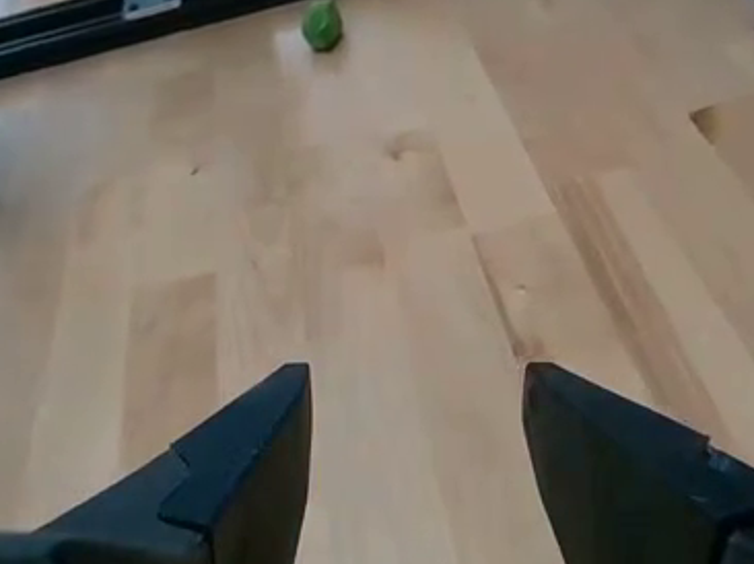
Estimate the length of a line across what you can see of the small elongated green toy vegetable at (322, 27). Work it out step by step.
Physical span ≈ 3.6 cm
Edge pixels: (314, 2), (330, 51)
Apparent span = √((330 - 314)² + (51 - 2)²) = 52 px
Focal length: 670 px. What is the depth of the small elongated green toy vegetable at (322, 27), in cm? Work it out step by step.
Depth = focal length · physical span / apparent span = 670 · 3.6 / 52 = 46.4 cm
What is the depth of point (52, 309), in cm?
37.5
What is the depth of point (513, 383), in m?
0.291
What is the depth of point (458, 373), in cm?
30.0
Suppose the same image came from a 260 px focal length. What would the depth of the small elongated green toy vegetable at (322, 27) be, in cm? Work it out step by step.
Depth = focal length · physical span / apparent span = 260 · 3.6 / 52 = 18.0 cm
